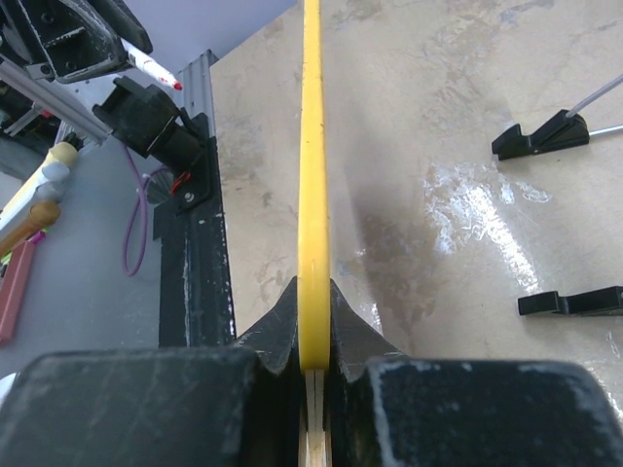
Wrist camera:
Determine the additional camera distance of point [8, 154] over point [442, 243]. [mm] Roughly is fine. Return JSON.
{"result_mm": 1401}
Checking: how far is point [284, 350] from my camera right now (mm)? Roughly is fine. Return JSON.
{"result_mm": 82}
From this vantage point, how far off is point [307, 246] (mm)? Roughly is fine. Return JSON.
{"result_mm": 81}
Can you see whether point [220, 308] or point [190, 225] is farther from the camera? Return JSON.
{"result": "point [190, 225]"}
